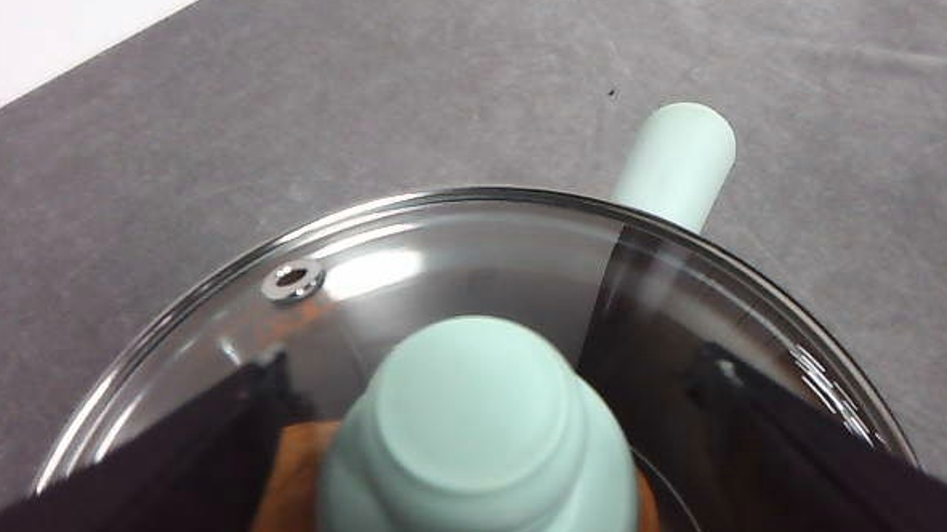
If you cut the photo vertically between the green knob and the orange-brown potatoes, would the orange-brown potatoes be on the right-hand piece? no
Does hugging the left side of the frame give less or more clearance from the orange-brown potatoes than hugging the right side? less
